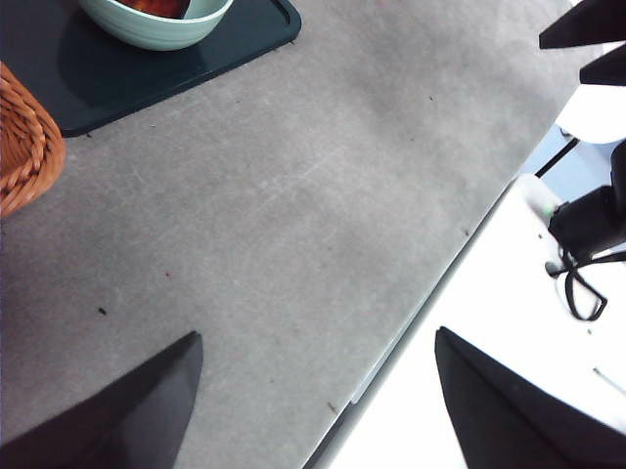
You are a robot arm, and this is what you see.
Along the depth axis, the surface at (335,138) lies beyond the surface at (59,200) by 12.8 centimeters.
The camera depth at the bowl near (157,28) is 30.2 centimeters.
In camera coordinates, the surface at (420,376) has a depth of 34.2 centimeters.
